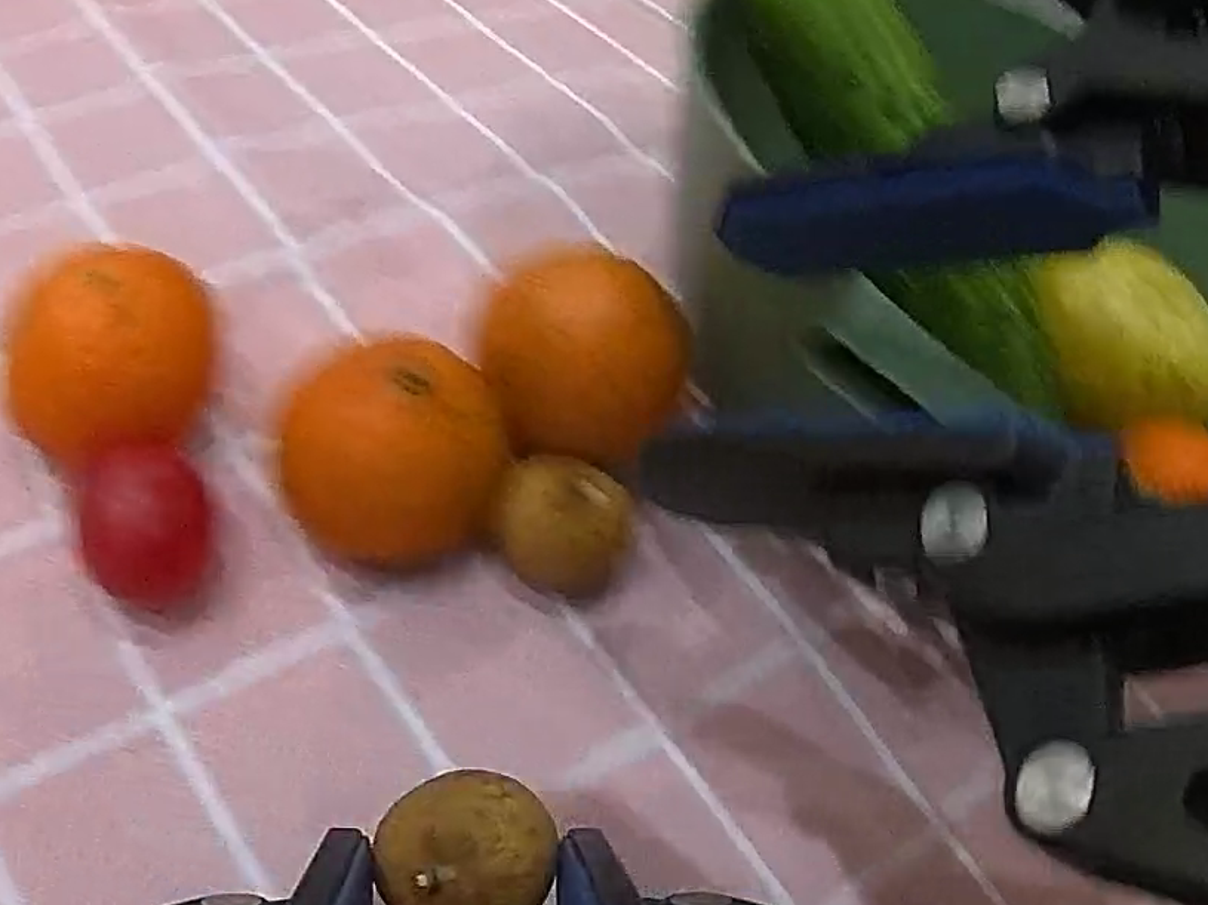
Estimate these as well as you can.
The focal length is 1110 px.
Input: If the image is read out row by row starting from the top, is the red tomato at (145,525) reached before the small brownish-green fruit at (467,839)?
Options: no | yes
Output: yes
Input: Which side of the orange at (393,437) is the red tomato at (145,525) not on, right or left?
Options: left | right
Output: right
Input: Turn the image a quarter turn anticlockwise: which of the small brownish-green fruit at (467,839) or the orange at (393,437) is then nearer the right-hand edge?
Options: the small brownish-green fruit | the orange
Output: the small brownish-green fruit
Input: Would nudging the red tomato at (145,525) leftward in the camera's view give it more room from the small brownish-green fruit at (467,839)?
Options: no | yes
Output: yes
